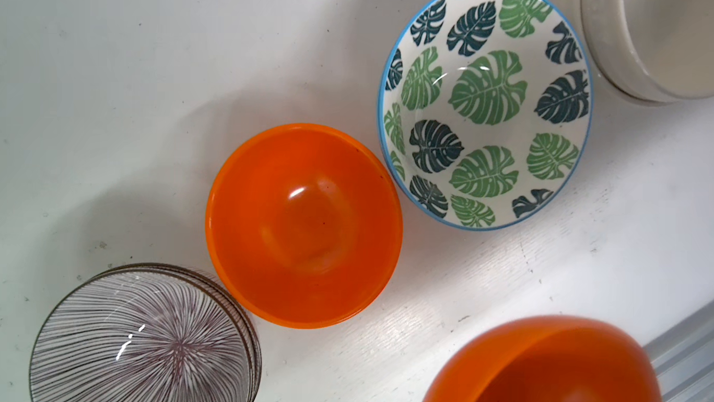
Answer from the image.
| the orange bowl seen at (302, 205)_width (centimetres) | 11 |
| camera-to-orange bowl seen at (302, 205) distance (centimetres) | 23 |
